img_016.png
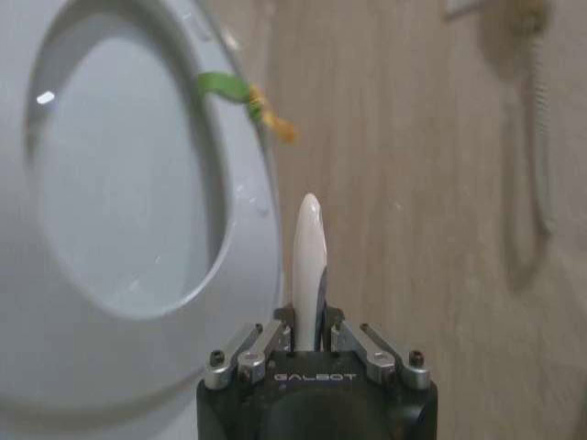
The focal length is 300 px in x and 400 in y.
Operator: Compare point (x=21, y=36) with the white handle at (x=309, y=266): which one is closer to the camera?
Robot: Should be the white handle at (x=309, y=266).
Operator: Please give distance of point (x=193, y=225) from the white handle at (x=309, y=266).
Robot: Best guess: 26.5 centimeters.
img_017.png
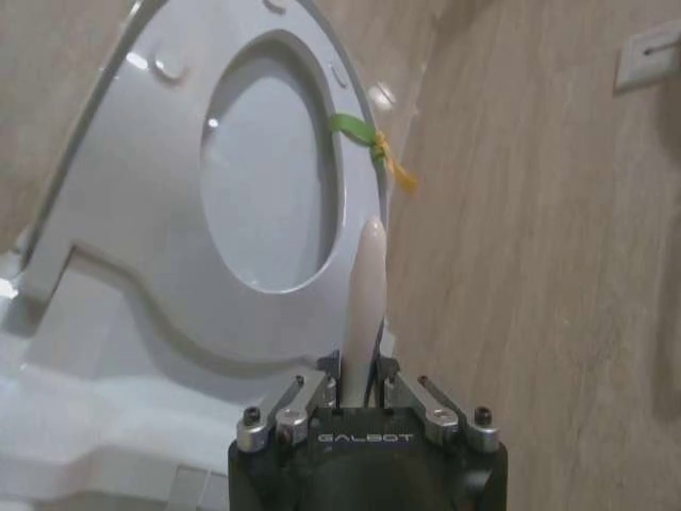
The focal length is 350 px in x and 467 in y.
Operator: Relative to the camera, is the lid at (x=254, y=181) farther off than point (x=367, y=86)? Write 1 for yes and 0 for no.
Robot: 0
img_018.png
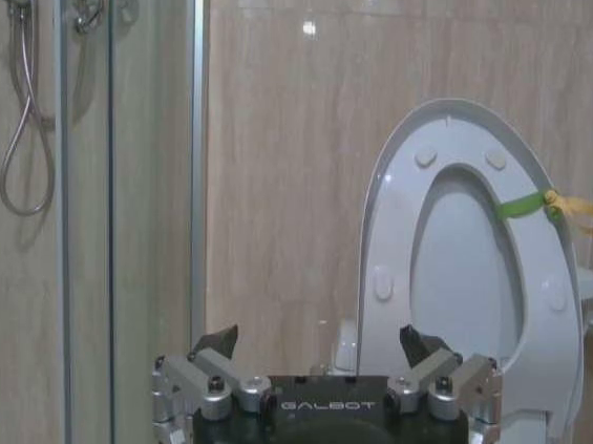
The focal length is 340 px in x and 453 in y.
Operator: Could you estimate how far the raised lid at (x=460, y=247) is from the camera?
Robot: It's about 67.1 centimeters away.
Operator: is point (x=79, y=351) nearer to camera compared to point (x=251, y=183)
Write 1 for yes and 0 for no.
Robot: 1
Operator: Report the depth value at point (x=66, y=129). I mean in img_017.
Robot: About 59.0 centimeters from the camera.
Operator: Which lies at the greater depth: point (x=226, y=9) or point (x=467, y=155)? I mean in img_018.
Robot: Point (x=226, y=9) is the more distant one.
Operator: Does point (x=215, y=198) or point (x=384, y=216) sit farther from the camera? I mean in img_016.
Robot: I think point (x=384, y=216).
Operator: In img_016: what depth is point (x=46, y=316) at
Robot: Looks like 22.8 centimeters.
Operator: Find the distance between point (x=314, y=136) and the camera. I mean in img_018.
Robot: Approximately 97.0 centimeters.
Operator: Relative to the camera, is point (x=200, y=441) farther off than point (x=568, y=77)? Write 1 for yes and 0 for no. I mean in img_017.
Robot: 0
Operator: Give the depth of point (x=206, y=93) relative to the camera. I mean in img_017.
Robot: I'd say 38.4 centimeters.
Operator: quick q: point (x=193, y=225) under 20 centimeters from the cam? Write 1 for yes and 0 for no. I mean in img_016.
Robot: 0
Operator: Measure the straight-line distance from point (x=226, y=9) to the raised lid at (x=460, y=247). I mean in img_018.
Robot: About 77.3 centimeters.
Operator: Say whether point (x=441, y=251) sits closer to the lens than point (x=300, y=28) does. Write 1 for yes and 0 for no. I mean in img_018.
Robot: 1
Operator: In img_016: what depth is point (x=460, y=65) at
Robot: 64.1 centimeters.
